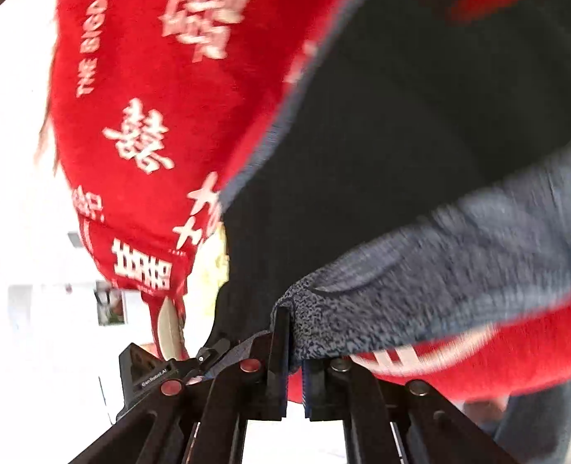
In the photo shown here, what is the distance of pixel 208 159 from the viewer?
1.870ft

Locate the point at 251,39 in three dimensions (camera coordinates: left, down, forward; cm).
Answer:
(5.8, -32.4, 33.6)

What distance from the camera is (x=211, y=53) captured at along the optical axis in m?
0.351

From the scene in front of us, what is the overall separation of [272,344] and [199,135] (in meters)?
0.516

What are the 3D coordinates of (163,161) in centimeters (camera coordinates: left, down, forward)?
(29.9, -17.7, 56.2)

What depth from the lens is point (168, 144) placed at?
1.710 feet

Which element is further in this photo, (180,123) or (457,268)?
(180,123)

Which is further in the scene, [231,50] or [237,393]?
[231,50]

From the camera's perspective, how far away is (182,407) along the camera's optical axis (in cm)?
6.1

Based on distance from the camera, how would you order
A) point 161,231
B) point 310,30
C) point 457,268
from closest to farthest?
point 457,268 → point 310,30 → point 161,231

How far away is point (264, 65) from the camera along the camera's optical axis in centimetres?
38.6

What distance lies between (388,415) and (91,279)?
155.02 inches

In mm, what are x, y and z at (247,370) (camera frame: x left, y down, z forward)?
(13, 47, 78)

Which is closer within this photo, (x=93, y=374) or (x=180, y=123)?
(x=180, y=123)

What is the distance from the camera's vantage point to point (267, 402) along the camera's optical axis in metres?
0.069

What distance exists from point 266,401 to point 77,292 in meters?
4.033

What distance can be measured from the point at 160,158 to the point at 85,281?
3.497 meters

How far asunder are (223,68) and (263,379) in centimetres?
46.9

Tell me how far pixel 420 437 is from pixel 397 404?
0.016 meters

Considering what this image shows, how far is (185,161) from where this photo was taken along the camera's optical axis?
0.565 m

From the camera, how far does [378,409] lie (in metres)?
0.056

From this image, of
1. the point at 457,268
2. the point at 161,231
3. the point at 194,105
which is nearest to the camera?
the point at 457,268

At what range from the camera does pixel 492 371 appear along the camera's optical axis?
124 millimetres
